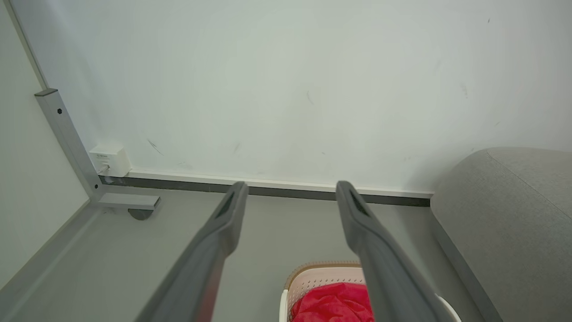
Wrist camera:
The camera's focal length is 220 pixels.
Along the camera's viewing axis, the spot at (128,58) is 22 in out.
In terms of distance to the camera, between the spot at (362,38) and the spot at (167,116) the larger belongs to the spot at (167,116).
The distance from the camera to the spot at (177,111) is 25 in.
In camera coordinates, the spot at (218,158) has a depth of 29 in.
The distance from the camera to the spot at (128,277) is 21 in.
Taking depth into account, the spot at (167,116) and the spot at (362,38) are 23 in apart.
